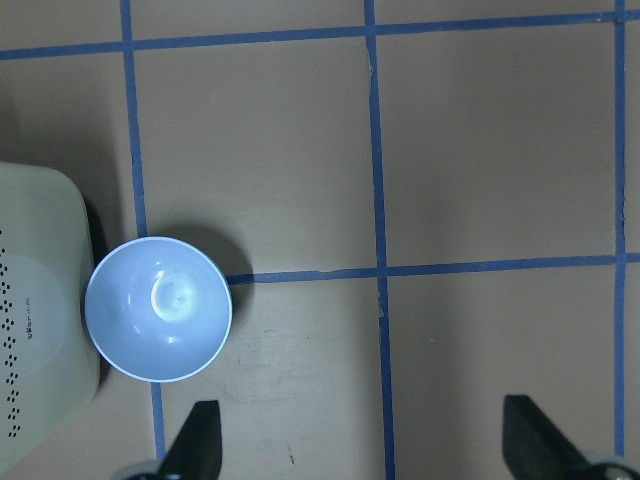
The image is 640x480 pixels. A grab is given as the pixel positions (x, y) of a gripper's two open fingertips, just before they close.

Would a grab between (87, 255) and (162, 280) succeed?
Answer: Yes

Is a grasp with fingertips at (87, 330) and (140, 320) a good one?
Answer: Yes

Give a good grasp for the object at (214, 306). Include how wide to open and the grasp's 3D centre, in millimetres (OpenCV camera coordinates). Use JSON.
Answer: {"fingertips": [[169, 386], [177, 317]], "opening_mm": 70, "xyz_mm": [-147, 108, 455]}

